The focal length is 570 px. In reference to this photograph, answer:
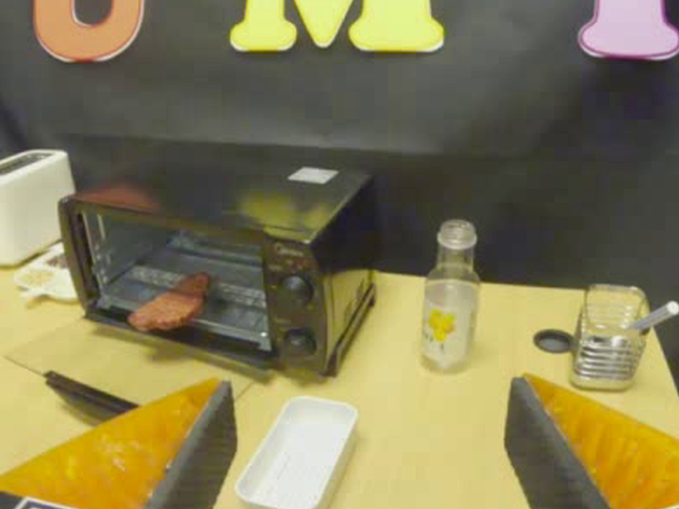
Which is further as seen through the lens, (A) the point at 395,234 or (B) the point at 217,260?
(A) the point at 395,234

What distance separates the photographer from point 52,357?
0.62 m

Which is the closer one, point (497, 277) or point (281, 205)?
point (281, 205)

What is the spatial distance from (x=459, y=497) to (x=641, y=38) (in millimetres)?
711

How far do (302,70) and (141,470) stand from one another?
2.679ft

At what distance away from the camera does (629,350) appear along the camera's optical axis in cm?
52.1

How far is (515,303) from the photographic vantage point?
2.481 feet

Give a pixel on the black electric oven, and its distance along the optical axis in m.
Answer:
(229,264), 0.740 m

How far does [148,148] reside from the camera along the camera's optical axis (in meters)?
0.94

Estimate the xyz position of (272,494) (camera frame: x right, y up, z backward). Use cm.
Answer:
(-5.8, -23.8, -43.6)

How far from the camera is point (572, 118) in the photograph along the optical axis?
2.419 ft

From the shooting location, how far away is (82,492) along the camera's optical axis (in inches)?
3.57

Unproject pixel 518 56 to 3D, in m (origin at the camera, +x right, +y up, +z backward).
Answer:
(0.262, 0.321, -0.721)

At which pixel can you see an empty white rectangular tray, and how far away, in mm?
(298, 459), 479 mm

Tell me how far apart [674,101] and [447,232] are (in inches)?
18.20

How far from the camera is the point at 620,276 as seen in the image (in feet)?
2.70

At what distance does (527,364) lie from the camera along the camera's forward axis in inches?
24.41

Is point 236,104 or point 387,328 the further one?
point 236,104

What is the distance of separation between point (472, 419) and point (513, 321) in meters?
0.22
